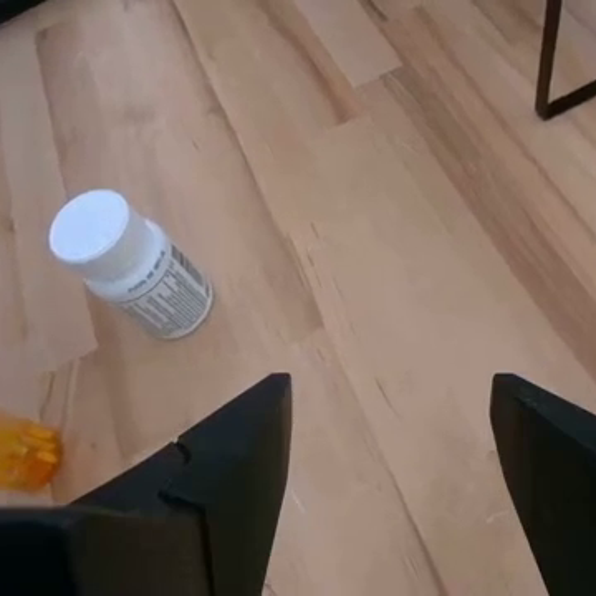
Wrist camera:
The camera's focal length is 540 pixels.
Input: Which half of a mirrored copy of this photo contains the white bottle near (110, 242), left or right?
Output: Right
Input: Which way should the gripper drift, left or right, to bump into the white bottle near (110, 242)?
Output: Left
